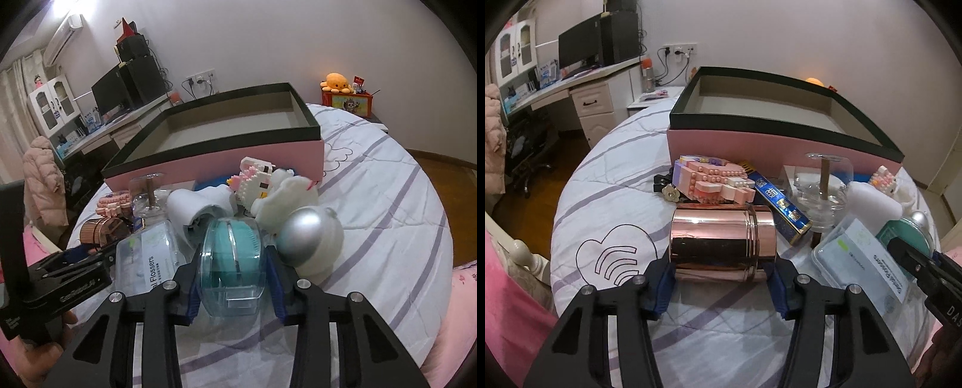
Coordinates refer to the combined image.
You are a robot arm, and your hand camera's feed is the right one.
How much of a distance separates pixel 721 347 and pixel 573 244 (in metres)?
0.13

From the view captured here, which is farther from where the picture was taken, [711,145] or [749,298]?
[711,145]

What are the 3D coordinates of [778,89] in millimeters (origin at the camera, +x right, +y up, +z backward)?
(116, 210, -305)

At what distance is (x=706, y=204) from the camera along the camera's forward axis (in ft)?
0.35

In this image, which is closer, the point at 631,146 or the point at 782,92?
the point at 631,146

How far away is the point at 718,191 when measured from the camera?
112mm

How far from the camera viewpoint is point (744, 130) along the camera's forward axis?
0.14m

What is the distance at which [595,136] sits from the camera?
94.7cm

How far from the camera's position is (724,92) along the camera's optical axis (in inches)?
12.32

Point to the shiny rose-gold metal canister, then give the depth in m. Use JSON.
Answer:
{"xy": [723, 241], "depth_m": 0.089}

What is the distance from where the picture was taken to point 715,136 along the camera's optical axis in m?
0.14

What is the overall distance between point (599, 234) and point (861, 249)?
0.19m

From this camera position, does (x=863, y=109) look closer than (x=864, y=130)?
No

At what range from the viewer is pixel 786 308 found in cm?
6.3

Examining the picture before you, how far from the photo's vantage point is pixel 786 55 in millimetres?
932

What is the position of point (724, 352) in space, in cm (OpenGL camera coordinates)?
(0.3, -8.7, -7.5)

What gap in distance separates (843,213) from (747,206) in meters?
0.08

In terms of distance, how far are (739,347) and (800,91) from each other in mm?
404
